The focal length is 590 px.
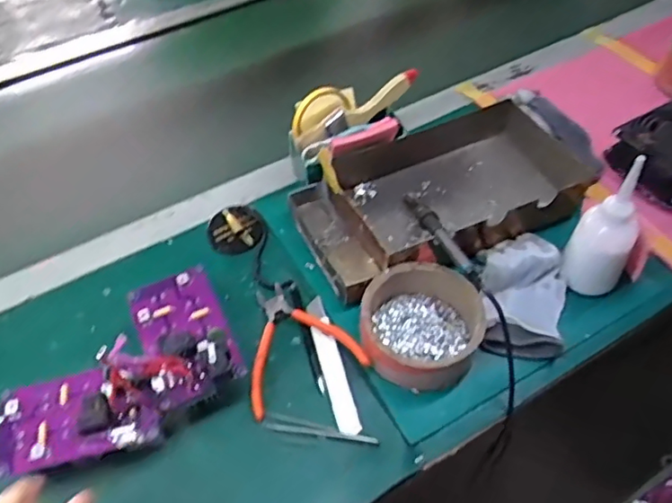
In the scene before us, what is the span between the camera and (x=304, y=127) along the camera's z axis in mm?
751

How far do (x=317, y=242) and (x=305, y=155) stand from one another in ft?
0.344

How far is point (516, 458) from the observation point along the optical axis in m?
1.155

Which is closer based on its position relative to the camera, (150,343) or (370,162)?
(150,343)

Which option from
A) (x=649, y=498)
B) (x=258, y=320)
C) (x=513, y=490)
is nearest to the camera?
(x=258, y=320)

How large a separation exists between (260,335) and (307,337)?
0.054 metres

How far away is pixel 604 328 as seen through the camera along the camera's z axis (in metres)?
0.631

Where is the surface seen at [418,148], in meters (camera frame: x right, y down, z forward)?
(0.106, -0.133, 0.757)

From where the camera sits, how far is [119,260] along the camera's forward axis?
2.297 ft

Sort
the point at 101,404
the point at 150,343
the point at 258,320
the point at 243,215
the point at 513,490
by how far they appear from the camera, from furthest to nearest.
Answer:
the point at 513,490 > the point at 243,215 > the point at 258,320 > the point at 150,343 > the point at 101,404

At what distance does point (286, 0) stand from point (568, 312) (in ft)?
2.748

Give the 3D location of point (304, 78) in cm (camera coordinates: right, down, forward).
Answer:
(-7.1, -38.6, 130.9)

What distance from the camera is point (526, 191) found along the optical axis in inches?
30.19

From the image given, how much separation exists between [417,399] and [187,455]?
0.229 m

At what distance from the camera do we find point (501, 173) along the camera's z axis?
0.774 m

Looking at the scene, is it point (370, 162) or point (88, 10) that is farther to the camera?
point (88, 10)

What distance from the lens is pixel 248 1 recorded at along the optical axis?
3.582 ft

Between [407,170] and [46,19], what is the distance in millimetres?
727

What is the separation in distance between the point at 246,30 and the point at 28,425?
85.8 cm

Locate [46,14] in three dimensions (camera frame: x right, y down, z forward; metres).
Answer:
(-0.508, -0.415, 1.030)

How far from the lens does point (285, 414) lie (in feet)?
1.912

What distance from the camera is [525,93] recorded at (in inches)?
30.20

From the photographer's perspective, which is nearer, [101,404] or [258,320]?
[101,404]
